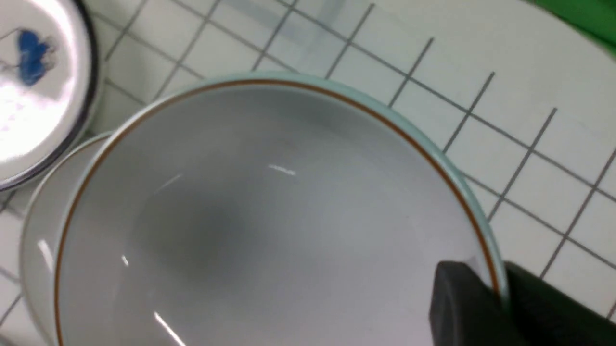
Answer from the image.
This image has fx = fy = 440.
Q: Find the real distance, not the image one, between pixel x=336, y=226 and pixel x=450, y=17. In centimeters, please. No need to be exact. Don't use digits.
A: Twenty-one centimetres
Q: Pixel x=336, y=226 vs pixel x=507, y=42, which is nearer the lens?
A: Pixel x=336, y=226
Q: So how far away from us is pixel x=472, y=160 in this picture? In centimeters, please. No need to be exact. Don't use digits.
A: Twenty-nine centimetres
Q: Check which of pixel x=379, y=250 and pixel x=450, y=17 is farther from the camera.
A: Pixel x=450, y=17
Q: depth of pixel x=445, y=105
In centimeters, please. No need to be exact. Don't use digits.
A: Thirty centimetres
